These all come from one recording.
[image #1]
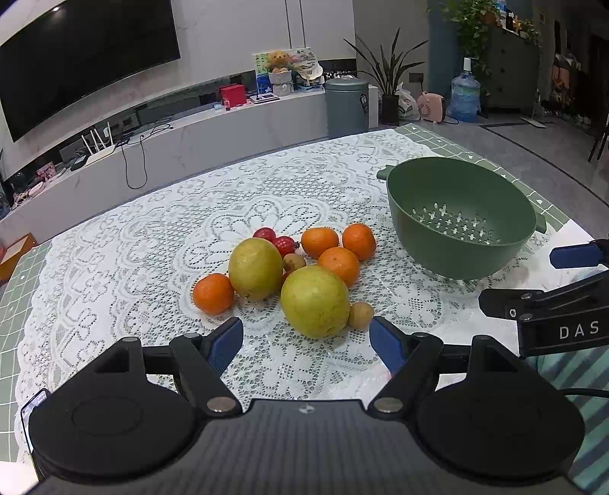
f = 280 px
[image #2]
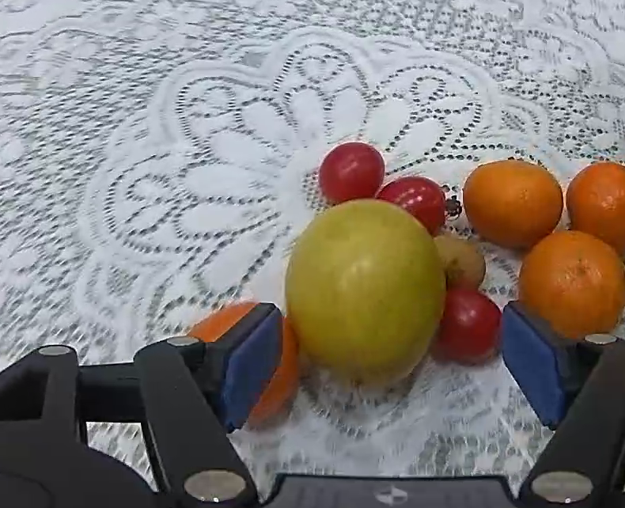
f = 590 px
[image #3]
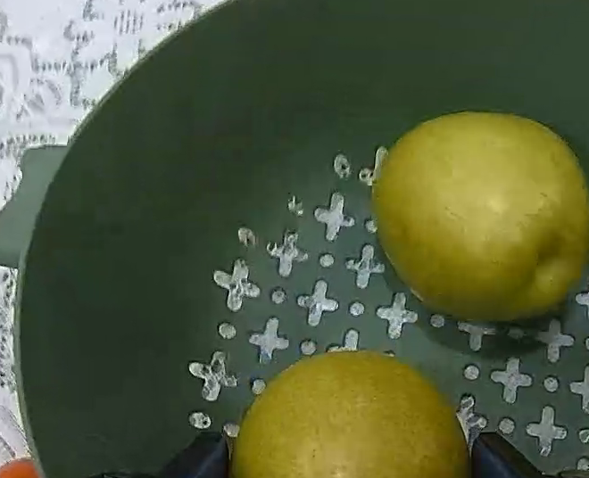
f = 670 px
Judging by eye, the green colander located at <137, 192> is 17.9 cm from the camera.
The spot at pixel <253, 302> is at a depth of 22.3 cm.
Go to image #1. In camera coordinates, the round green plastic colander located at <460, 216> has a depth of 38.8 cm.
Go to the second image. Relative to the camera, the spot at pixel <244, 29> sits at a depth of 35.8 cm.
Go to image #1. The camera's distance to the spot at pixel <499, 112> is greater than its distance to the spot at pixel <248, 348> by 191.6 cm.
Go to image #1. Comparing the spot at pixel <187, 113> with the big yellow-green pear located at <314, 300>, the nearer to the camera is the big yellow-green pear located at <314, 300>.
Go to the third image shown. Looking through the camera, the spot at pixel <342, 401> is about 13.9 cm away.
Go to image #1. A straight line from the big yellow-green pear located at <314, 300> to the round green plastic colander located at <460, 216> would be 29.1 cm long.
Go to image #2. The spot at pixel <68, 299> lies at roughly 25.5 cm from the camera.
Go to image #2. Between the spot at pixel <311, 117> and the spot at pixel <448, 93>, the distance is 8.2 cm.
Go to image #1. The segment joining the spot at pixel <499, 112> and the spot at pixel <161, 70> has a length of 306.4 cm.
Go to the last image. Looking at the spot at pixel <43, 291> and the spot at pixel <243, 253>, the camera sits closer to the spot at pixel <43, 291>.
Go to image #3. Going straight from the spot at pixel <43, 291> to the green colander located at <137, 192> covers 4.3 cm.
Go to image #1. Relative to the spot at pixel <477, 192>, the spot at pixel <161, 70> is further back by 90.6 cm.
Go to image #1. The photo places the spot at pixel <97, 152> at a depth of 130.5 cm.
